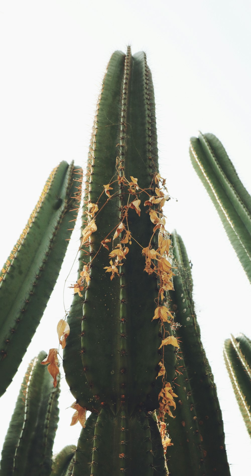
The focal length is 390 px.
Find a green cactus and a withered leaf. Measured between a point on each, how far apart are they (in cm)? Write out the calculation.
Green cactus: pixel (120, 299), depth ~ 65.6 cm
Withered leaf: pixel (52, 364), depth ~ 62.7 cm
Gap in the image plane ~ 14.7 cm
Depth gap = 65.6 - 62.7 = 2.9 cm
Distance = sqrt(gap in the image plane**2 + depth gap**2) = sqrt(14.7**2 + 2.9**2) = 15.0 cm
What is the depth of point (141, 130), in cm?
80.2
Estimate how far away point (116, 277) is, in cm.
67.8
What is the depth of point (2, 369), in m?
0.916
